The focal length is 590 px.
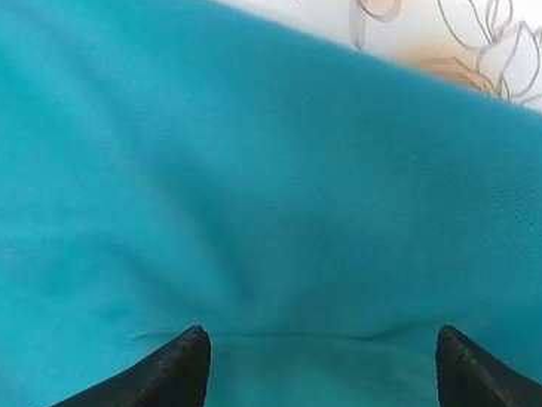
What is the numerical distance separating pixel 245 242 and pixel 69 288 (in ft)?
0.202

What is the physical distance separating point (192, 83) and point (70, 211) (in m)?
0.055

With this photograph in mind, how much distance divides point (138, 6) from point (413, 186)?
3.54 inches

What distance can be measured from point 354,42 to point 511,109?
4.5 centimetres

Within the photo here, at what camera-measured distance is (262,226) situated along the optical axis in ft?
0.546

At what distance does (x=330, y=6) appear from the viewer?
16.1cm

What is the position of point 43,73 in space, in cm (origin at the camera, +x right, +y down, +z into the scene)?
(-6.4, -3.6, 17.7)

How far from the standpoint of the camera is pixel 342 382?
0.171 meters

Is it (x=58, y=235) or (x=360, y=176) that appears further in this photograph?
(x=58, y=235)

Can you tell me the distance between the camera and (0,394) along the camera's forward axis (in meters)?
0.201

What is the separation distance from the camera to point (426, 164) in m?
0.153

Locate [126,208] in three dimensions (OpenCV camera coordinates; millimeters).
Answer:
(-42, 2, 177)

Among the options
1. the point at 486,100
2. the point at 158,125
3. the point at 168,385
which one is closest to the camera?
the point at 168,385

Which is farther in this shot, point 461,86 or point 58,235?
point 58,235

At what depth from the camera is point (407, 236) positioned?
0.514ft

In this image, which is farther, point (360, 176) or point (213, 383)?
point (213, 383)

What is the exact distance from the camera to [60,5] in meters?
0.173

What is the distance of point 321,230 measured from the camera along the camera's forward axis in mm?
162

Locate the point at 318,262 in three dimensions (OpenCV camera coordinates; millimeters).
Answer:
(14, 17, 164)

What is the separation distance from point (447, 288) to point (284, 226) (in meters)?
0.049

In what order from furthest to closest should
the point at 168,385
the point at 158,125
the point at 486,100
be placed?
the point at 158,125
the point at 486,100
the point at 168,385

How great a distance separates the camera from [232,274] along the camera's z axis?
17.3cm

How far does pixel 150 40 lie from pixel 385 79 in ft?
0.215
